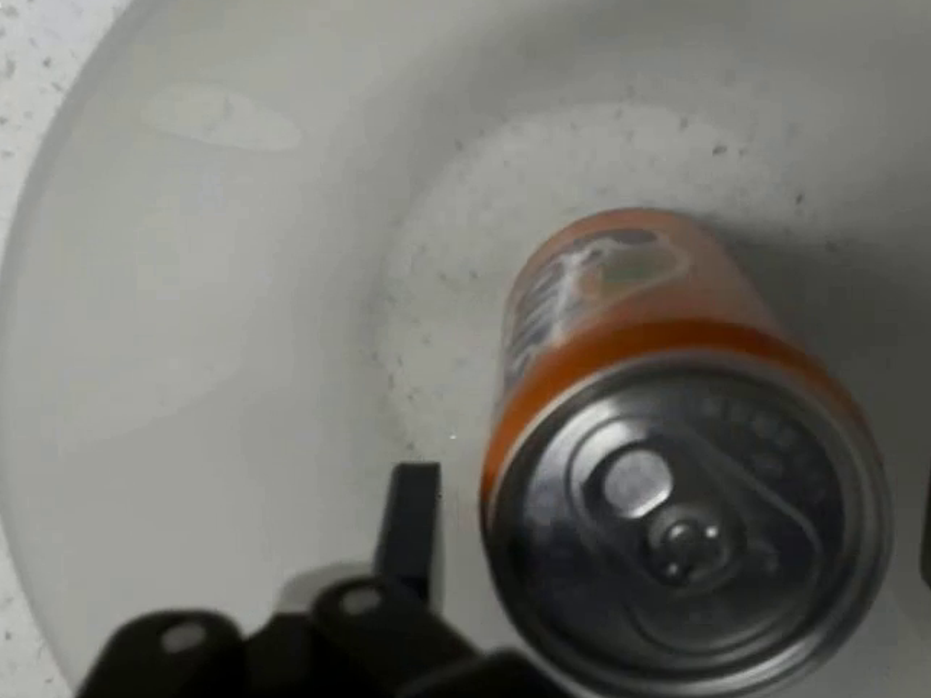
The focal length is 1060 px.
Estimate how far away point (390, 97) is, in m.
0.22
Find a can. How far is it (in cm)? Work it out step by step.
Position in the image: (684, 474)
Opposite edges: (504, 604), (802, 351)
Apparent size = √((802 − 504)² + (604 − 351)²) = 391 px
Physical size ≈ 5.4 cm
Depth = focal length × physical size ÷ apparent size = 1060 × 5.4 ÷ 391 = 14.6 cm
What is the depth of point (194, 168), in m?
0.17
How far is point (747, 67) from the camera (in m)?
0.22
